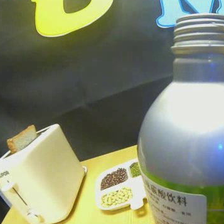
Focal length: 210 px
Report the depth value at the bottle located at column 205, row 162. Use inches. Answer in JSON. Answer: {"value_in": 2.4}
the spot at column 59, row 34 further from lens than the spot at column 167, row 100
Answer in JSON. Answer: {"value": true}
Say the depth of the spot at column 100, row 100. Use inches. Answer in JSON. Answer: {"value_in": 24.3}
Could you figure out which of the spot at column 55, row 189 and the spot at column 83, row 151 is farther away? Answer in JSON. Answer: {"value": "spot at column 83, row 151"}
I want to know how far the spot at column 139, row 39 is from the camera. Use inches. Answer in JSON. Answer: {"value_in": 23.3}
Could you tell me how far apart the spot at column 50, row 159 and the bottle located at column 205, row 162 really are? Use inches. Answer in JSON. Answer: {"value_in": 12.0}
distance camera the spot at column 50, row 159
Use inches. Answer in JSON. Answer: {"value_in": 12.8}
How long would a straight line from the spot at column 59, row 34 to the spot at column 83, row 151 be? Use inches. Answer in JSON. Answer: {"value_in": 16.6}
